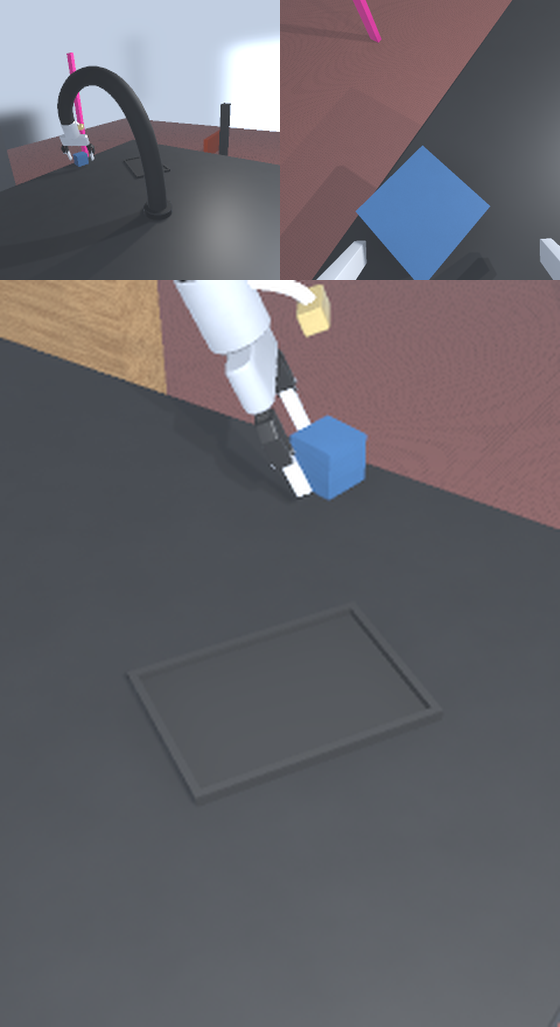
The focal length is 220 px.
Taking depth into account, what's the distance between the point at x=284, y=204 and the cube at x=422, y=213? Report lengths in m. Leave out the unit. 1.28
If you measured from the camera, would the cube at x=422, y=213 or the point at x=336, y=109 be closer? cube at x=422, y=213
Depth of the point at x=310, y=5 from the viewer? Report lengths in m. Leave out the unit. 1.73
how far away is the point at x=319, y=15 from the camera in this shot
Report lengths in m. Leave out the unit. 1.67
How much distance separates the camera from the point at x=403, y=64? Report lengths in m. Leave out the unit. 1.40
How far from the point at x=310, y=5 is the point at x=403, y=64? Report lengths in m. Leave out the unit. 0.92
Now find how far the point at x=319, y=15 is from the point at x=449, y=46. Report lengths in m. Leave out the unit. 0.98
